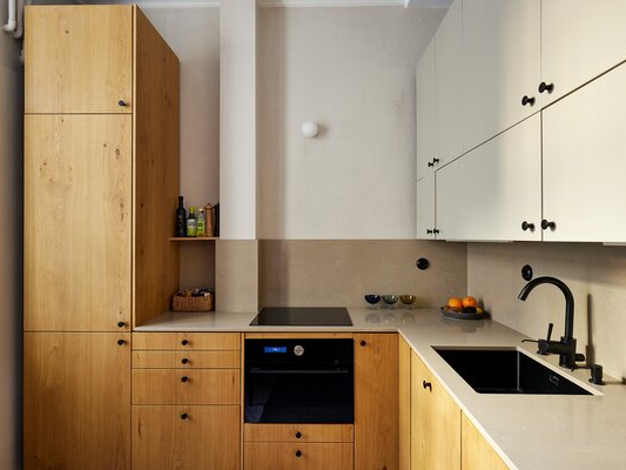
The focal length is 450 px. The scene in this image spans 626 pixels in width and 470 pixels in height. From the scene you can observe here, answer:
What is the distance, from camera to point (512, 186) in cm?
152

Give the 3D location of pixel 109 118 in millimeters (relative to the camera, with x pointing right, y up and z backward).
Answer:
(-1050, 604, -2351)

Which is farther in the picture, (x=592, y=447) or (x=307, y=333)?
(x=307, y=333)

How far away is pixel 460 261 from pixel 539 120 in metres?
1.73

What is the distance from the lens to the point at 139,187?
7.86 ft

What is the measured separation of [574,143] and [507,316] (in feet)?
4.55

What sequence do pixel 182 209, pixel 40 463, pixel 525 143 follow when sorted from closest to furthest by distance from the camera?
pixel 525 143
pixel 40 463
pixel 182 209

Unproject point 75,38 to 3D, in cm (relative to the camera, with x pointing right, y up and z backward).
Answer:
(-122, 101, -235)

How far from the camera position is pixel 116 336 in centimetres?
234

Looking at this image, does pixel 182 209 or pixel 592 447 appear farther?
pixel 182 209

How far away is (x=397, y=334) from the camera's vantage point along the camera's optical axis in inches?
92.0

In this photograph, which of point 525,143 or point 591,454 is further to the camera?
point 525,143

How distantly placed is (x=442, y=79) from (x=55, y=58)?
1986 mm

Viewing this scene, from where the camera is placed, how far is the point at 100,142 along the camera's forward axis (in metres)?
2.35

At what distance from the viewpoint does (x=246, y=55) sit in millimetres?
2829

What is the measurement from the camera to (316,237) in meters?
2.99

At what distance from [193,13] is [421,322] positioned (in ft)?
8.04

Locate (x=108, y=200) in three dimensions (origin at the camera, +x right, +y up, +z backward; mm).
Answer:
(-1055, 179, -2348)

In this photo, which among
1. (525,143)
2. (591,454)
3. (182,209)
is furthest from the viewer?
(182,209)

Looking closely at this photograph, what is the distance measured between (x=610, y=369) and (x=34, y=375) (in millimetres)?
2574

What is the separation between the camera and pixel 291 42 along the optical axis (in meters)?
2.99

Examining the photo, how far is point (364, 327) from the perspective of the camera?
235 cm

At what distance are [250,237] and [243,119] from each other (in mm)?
740
